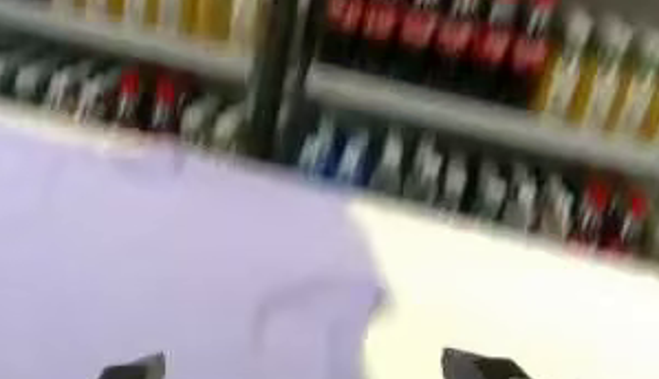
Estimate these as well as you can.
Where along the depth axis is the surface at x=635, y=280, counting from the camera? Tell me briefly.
45.8 centimetres or so.
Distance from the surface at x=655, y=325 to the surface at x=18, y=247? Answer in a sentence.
I get 35.5 centimetres.
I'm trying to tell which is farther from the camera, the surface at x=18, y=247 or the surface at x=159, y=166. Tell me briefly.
Farther: the surface at x=159, y=166
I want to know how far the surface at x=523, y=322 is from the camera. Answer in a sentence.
I'd say 39.3 centimetres.
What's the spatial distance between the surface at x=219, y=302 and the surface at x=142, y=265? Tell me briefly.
4.8 centimetres or so.
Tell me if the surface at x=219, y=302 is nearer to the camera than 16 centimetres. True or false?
False.
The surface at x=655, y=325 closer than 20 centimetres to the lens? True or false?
False.
